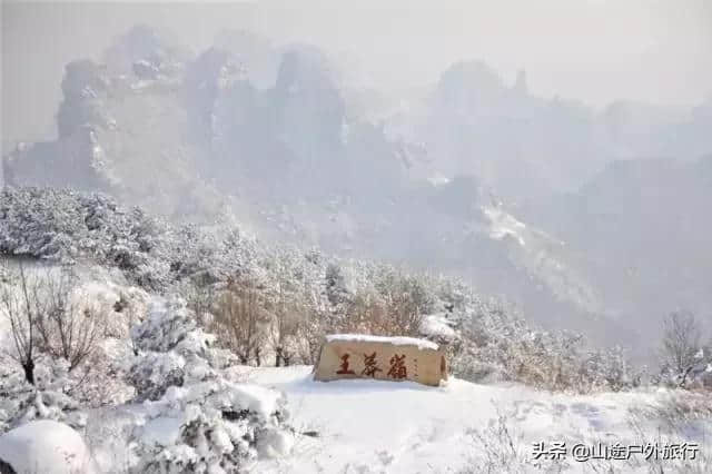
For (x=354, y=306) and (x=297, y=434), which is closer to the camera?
(x=297, y=434)

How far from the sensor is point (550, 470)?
17.9 feet

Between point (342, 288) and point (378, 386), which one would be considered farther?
point (342, 288)

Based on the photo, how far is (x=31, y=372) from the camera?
302 inches

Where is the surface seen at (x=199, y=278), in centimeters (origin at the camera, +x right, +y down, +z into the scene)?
(-737, 197, 2586)

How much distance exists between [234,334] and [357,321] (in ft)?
13.0

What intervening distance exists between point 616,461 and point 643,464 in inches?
10.6

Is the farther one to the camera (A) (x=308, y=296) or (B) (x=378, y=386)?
(A) (x=308, y=296)

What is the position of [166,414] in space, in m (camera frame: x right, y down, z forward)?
(-2.00, 1.87, 5.78)

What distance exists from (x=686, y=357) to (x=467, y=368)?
14.3 m

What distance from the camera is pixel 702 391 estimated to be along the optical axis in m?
8.71

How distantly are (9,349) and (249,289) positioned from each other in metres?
7.59

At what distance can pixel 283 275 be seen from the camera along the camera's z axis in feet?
104

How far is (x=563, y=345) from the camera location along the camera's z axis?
51.5m

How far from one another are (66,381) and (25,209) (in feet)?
59.7

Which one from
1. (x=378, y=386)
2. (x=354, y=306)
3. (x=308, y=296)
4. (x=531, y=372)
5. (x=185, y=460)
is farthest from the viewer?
(x=308, y=296)

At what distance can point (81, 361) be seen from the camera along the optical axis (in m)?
10.3

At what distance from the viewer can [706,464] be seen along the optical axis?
4.87 metres

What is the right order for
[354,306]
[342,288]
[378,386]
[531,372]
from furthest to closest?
[342,288]
[354,306]
[531,372]
[378,386]

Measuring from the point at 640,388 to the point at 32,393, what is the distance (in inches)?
445

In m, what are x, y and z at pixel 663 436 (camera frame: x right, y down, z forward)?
(3.45, 2.24, 6.15)

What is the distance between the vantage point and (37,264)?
1970 cm

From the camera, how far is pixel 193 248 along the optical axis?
29.2m
